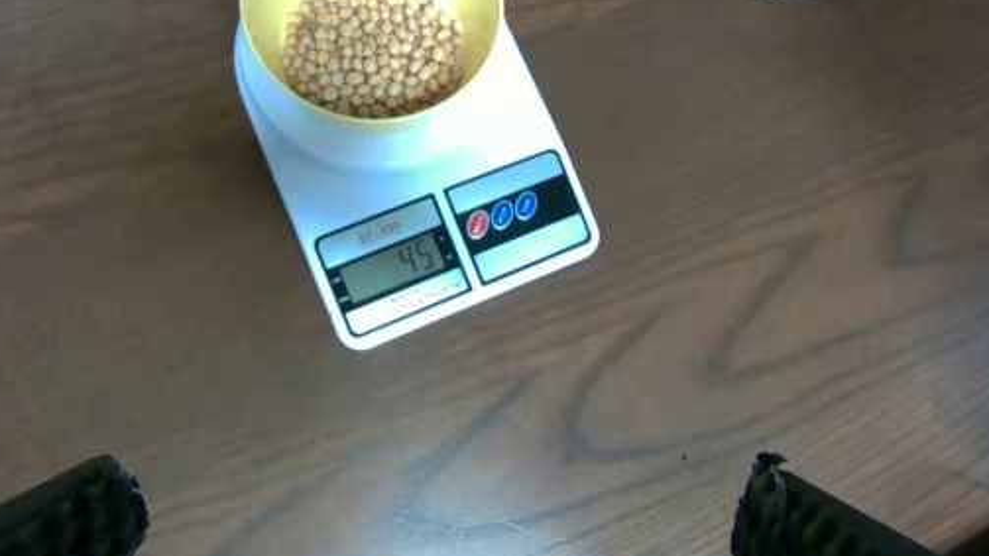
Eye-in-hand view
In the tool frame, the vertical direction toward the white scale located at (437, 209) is down.
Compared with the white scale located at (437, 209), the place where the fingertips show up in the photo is lower.
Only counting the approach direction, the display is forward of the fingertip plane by 23 cm.
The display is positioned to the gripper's left.
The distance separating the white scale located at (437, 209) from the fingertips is 25 cm.
